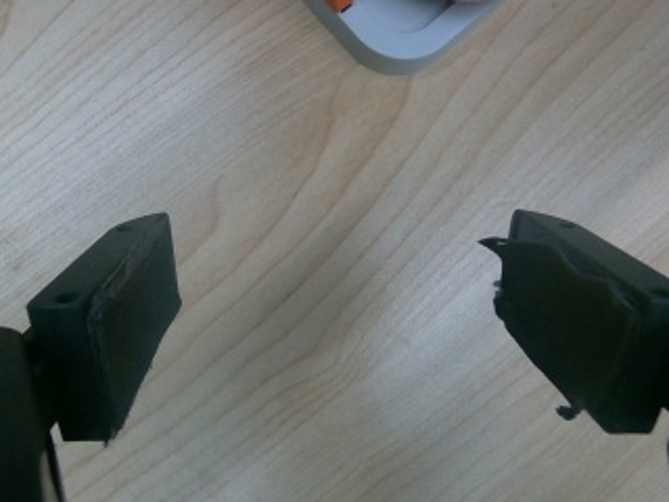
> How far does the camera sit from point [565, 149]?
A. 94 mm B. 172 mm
B. 172 mm
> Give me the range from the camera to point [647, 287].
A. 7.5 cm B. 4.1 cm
A. 7.5 cm
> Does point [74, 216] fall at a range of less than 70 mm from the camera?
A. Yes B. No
B. No
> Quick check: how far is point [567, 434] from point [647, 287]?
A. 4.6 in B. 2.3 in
A. 4.6 in
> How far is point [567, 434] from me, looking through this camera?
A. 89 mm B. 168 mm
B. 168 mm
